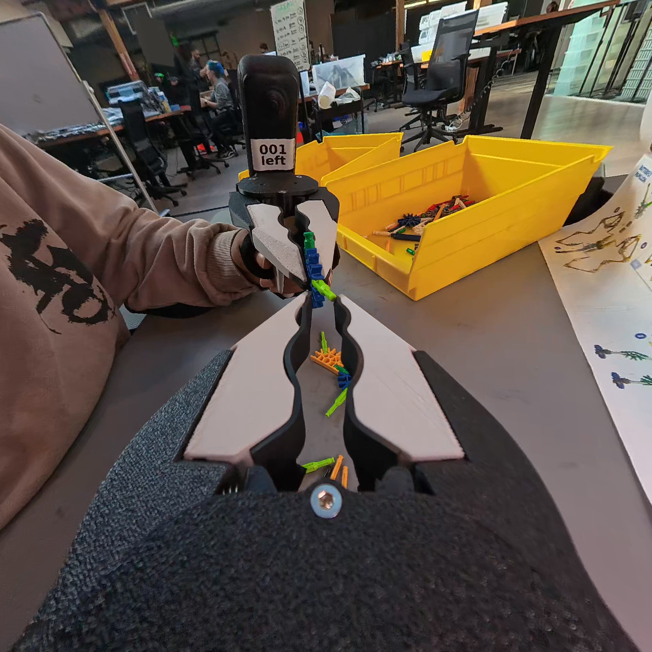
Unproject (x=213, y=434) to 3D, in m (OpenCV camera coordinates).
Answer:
(-0.028, 0.027, 0.068)

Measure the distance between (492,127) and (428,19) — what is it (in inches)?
81.78

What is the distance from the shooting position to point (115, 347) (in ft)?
1.15

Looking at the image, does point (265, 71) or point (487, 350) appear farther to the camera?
point (487, 350)

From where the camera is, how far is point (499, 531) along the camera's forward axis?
51 millimetres

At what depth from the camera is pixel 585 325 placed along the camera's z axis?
0.878 ft

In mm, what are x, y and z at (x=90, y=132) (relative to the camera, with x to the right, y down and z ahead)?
(-1983, -1634, 2307)

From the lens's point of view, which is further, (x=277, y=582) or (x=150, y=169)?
(x=150, y=169)

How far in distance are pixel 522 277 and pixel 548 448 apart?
219mm

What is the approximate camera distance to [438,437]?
6.8 centimetres

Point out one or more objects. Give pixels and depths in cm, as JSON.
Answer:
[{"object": "gray table", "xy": [476, 335], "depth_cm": 28.2}]

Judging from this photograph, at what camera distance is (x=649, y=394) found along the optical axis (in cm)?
20.9

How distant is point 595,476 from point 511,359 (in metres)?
0.10

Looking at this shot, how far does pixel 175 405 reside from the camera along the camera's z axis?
7.5 cm

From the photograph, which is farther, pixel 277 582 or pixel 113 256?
pixel 113 256

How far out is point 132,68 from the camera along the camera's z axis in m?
4.67

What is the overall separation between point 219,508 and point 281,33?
8.256ft

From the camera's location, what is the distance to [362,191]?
0.43m
